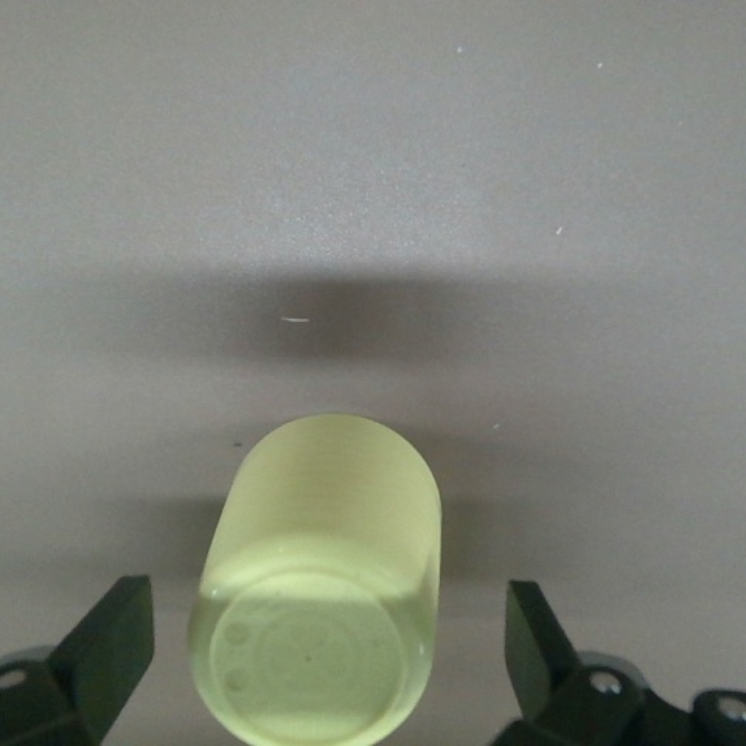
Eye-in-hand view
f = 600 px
Question: What's the distance to the yellow cup located at (x=320, y=608) from the camera position?
Answer: ~130 millimetres

